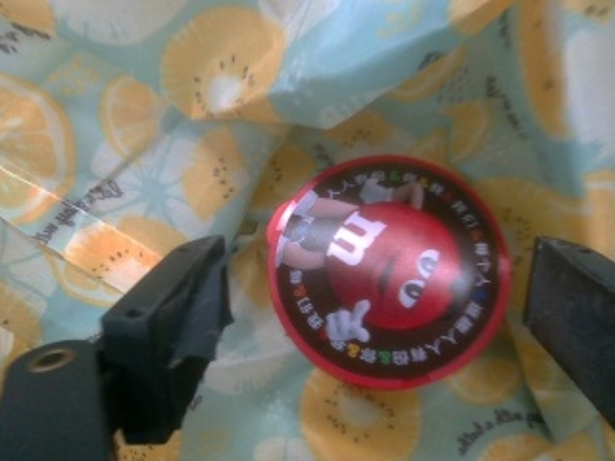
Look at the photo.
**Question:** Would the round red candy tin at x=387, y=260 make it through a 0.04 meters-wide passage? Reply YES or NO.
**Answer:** NO

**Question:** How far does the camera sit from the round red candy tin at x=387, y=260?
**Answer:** about 11.4 centimeters

